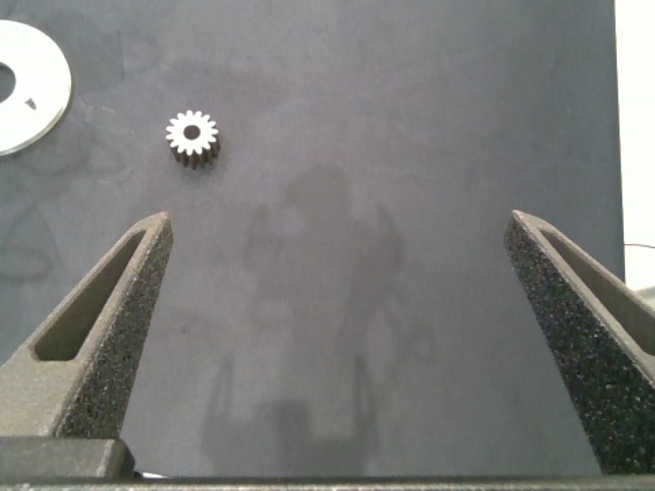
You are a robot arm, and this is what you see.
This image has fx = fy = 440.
<question>Can you tell how much farther the camera is from the point at (242, 126) than from the point at (198, 364)? Answer in a sentence.</question>
<answer>The point at (242, 126) is more remote from the camera than the point at (198, 364) by 6.2 cm.</answer>
<question>Say the depth of the disc at (33, 116). Answer in a sentence.</question>
<answer>From where the picture was taken, the disc at (33, 116) is about 36.6 cm away.</answer>
<question>Work out how far the point at (390, 450) is from the disc at (33, 116). Answer in a sentence.</question>
<answer>A straight line from the point at (390, 450) to the disc at (33, 116) would be 40.5 cm long.</answer>
<question>Which is the more faraway one, the point at (390, 450) or the point at (440, 165)? Answer in a sentence.</question>
<answer>Out of the point at (390, 450) and the point at (440, 165), the one further from the camera is the point at (440, 165).</answer>
